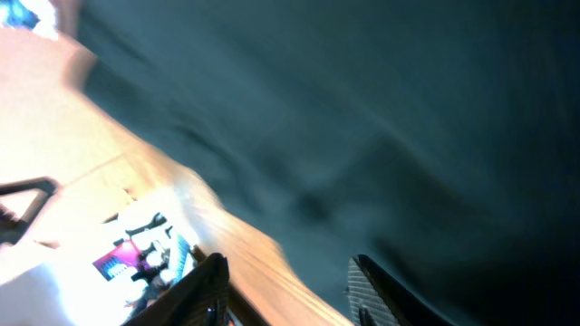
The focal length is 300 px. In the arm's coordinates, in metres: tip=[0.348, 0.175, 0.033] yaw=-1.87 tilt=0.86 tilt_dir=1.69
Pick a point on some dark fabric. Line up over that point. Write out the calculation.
Dark fabric: pixel (369, 117)
Spot straight below the gripper: (364, 201)
Error right in the picture ~ -0.007 m
Error up in the picture ~ 0.036 m
Picture right, in the arm's axes = (cos(yaw), sin(yaw)) = (cos(-1.87), sin(-1.87)) = (-0.295, -0.956)
Picture up, in the arm's axes = (-sin(yaw), cos(yaw)) = (0.956, -0.295)
Move = error right * picture right + error up * picture up = -0.007 * (-0.295, -0.956) + 0.036 * (0.956, -0.295) = (0.036, -0.004) m
Goal = tip + move = (0.348, 0.175) + (0.036, -0.004) = (0.384, 0.171) m
Distance to move = sqrt(0.036**2 + (-0.004)**2) = 0.036 m
Lined up already (within 0.02 m)? 0.036 >= 0.02, so no
